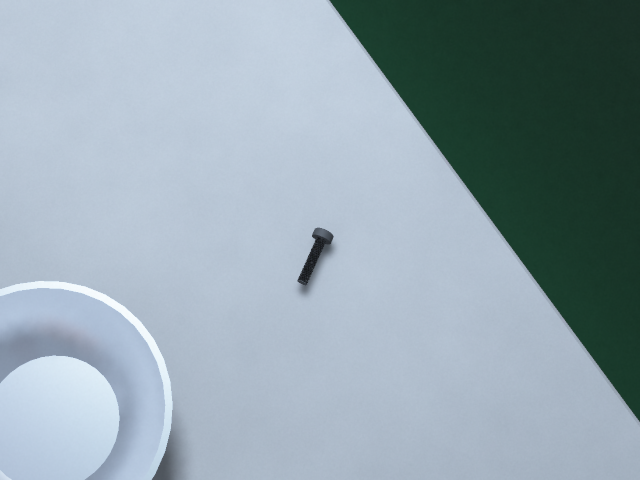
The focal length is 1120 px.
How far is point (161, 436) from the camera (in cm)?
45.6
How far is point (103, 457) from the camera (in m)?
0.48
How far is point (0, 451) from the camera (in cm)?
48.1
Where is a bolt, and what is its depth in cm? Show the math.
Pixel: (315, 253)
Endpoints: (303, 284), (325, 230)
Apparent size = sqrt((325 - 303)^2 + (284 - 230)^2) = 58 px
Actual size: about 2.6 cm
Depth = focal length * actual size / apparent size = 1120 * 2.6 / 58 = 50.2 cm
